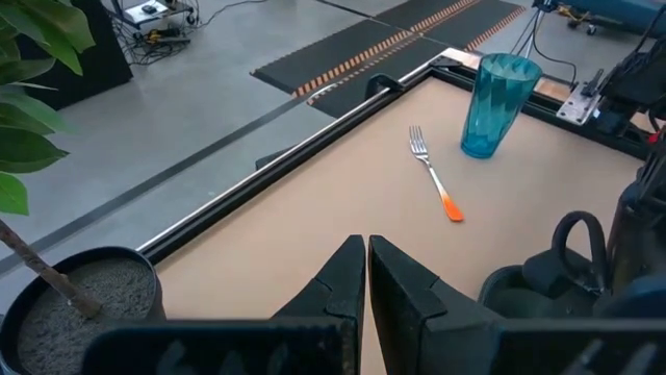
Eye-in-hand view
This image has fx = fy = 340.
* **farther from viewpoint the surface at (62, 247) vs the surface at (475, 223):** the surface at (62, 247)
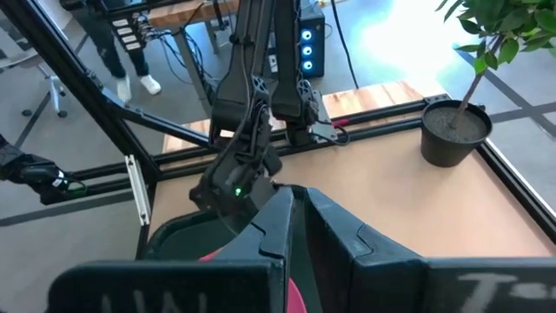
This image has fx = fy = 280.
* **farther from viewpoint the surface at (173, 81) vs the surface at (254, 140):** the surface at (173, 81)
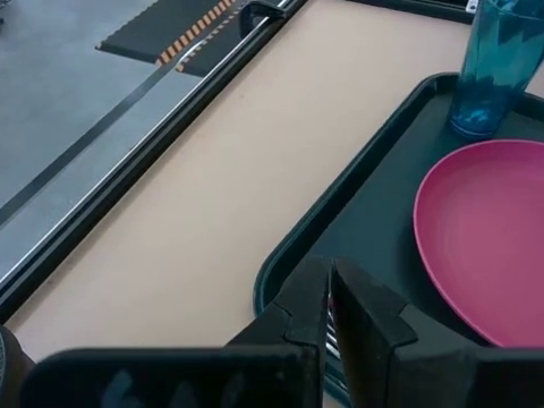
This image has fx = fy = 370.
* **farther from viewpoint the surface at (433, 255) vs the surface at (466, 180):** the surface at (466, 180)
